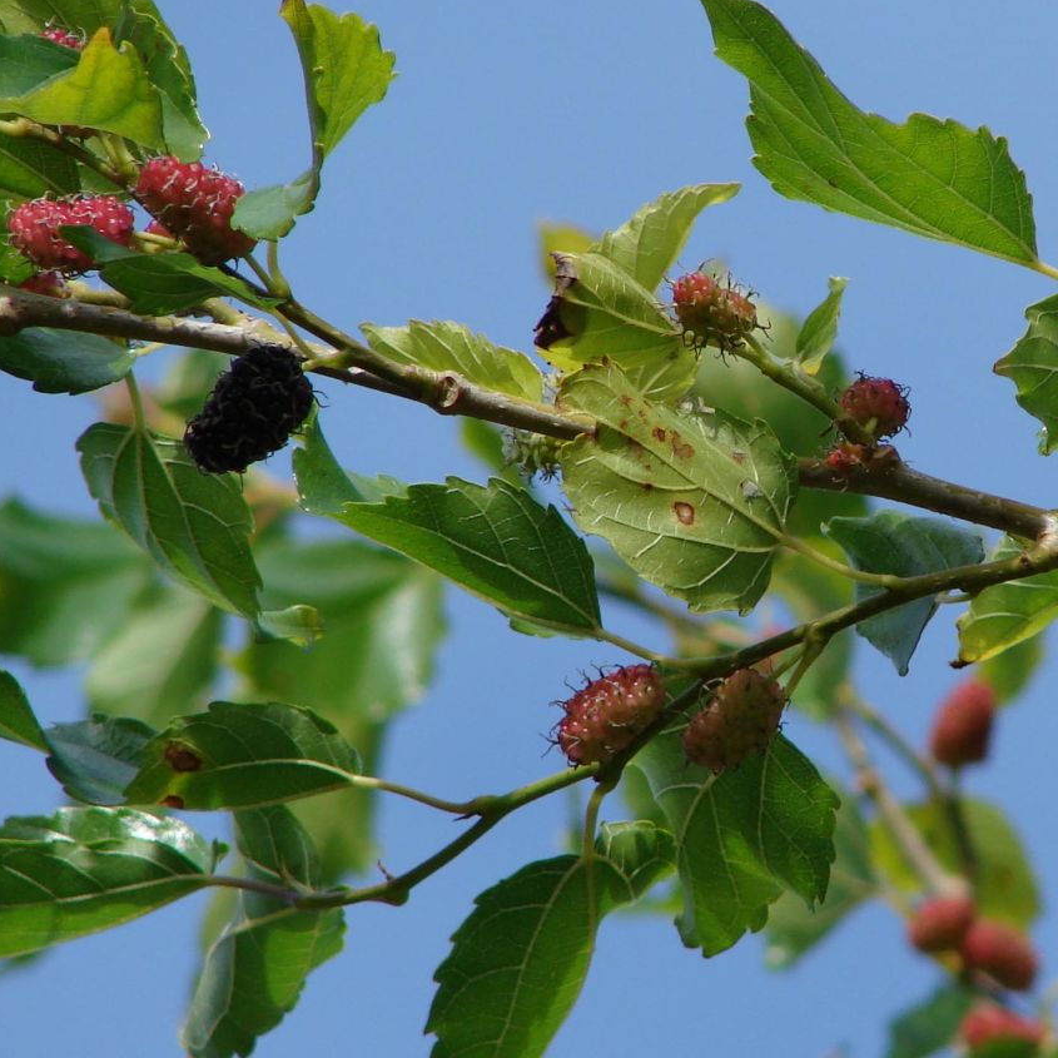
Q1. How wide is the clustered berry located at [251, 411], so I know how far to open the claw?
A1. approximately 1.3 cm

Q2. Please work out how wide the unripe pink mulberry located at [195, 207] is.
A2. approximately 1.1 cm

Q3. Could you tell me how long the clustered berry located at [251, 411] is in the real world?
A3. approximately 2.0 cm

Q4. How long is the unripe pink mulberry located at [195, 207], measured along its longest visible side?
A4. approximately 1.9 cm

Q5. Give me the range from the camera to the green leaf located at [865, 145].
A5. approximately 34.5 cm

Q6. What's the camera depth reading for the clustered berry located at [251, 411]?
A6. approximately 32.8 cm

